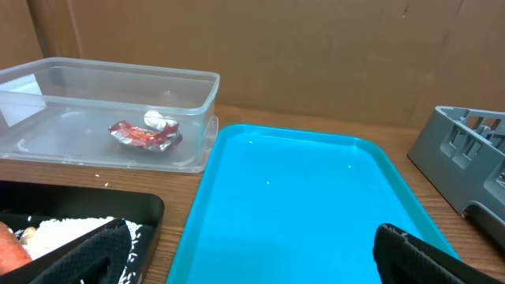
Q1. Is the shallow black tray located at (43, 201) on the gripper's right or left side? Format: JSON
A1. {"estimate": "left"}

Q2. What advance is still needed to bring the fingertips level with the shallow black tray located at (43, 201)? Give it in centimetres. Format: JSON
A2. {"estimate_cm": 15.1}

